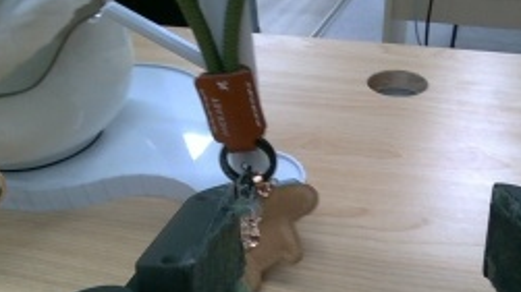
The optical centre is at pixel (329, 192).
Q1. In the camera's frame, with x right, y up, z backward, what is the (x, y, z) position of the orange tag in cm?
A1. (-4.1, 4.2, -18.4)

